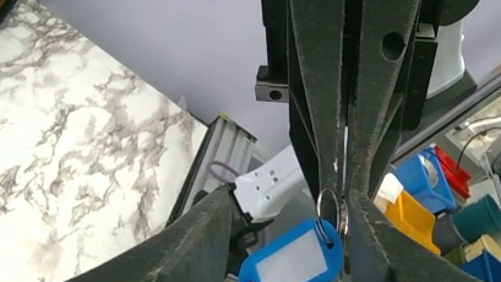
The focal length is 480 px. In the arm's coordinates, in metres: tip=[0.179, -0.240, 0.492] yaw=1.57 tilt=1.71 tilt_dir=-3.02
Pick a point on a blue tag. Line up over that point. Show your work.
Blue tag: pixel (298, 264)
Spot straight below the gripper: below the image
Gap right in the image ≈ 0.022 m
Gap up in the image ≈ -0.001 m
Image right, in the arm's axes = (cos(yaw), sin(yaw)) = (cos(1.57), sin(1.57)) = (0.001, 1.000)
Image up, in the arm's axes = (-sin(yaw), cos(yaw)) = (-1.000, 0.001)
Move = gap right × image right + gap up × image up = 0.022 × (0.001, 1.000) + (-0.001) × (-1.000, 0.001) = (0.001, 0.022) m
Target = tip + move = (0.179, -0.240) + (0.001, 0.022) = (0.180, -0.218) m
Length of the move = √(0.001² + 0.022²) = 0.022 m
Lined up before the move (within 0.02 m)? 0.022 ≥ 0.02, so no
